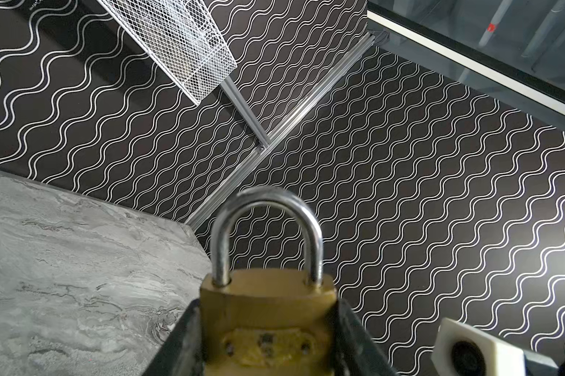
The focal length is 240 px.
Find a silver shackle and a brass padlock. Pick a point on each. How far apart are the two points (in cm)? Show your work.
Silver shackle: at (264, 195), depth ≈ 8.2 cm
Brass padlock: at (268, 310), depth ≈ 7.7 cm
Gap in the image plane ≈ 3.4 cm
Depth gap = 8.2 - 7.7 = 0.5 cm
Total distance = sqrt(gap in the image plane^2 + depth gap^2) = sqrt(3.4^2 + 0.5^2) = 3.4 cm
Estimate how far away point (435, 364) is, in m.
0.147
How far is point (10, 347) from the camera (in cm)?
25.6
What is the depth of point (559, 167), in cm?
60.7
